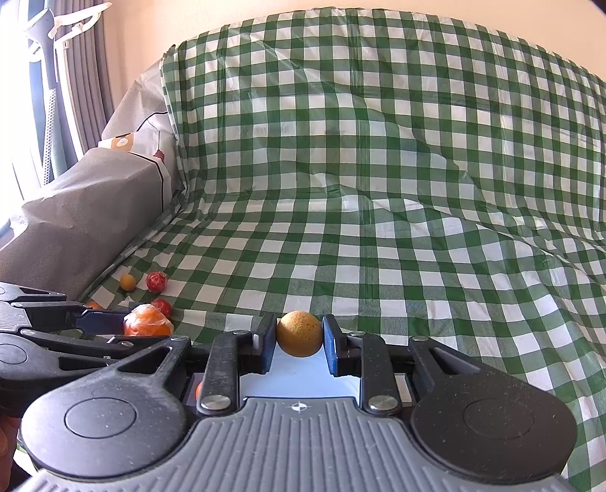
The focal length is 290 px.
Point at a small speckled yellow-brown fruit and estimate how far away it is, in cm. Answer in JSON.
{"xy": [299, 333], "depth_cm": 12.0}
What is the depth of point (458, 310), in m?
0.327
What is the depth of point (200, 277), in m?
0.409
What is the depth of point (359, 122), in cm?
51.9
